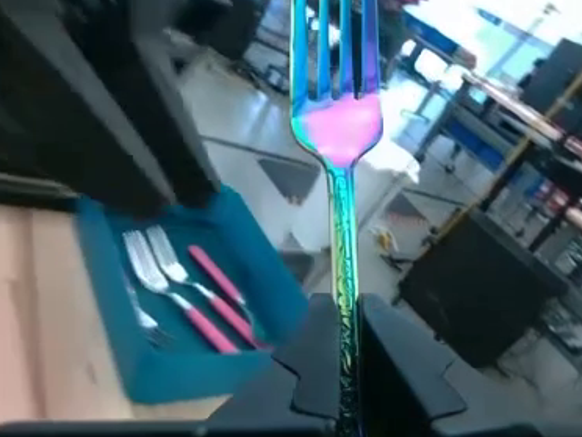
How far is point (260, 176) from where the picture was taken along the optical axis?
9.581ft

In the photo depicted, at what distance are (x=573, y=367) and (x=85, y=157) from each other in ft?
9.646

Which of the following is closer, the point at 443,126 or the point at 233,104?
the point at 233,104

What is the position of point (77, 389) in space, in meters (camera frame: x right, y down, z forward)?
(-0.159, 0.127, 0.379)

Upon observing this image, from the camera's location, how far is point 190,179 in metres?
0.152

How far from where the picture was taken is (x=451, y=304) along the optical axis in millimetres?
2372

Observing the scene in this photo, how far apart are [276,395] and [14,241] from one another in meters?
0.475

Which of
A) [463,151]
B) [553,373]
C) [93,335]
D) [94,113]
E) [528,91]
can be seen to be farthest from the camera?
[463,151]

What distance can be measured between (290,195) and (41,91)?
278.1cm

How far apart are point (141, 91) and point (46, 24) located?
35mm

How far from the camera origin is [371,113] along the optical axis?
4.68 inches

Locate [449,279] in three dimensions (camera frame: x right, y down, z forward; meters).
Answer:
(0.752, 0.288, 2.367)

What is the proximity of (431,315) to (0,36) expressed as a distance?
8.144 ft

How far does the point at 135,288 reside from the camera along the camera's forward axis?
0.491 m

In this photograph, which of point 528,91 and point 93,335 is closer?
point 93,335

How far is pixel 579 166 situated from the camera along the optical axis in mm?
2659

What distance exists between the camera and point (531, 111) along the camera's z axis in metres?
2.897

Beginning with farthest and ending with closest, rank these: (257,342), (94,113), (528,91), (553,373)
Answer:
1. (528,91)
2. (553,373)
3. (257,342)
4. (94,113)

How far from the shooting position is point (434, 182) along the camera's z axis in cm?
431.4

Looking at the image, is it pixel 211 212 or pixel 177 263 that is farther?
pixel 211 212

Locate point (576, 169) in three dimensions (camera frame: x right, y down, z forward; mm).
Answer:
(1525, -258, 2651)

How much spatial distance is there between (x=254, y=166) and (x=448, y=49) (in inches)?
122.12

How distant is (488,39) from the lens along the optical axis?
4.922 meters
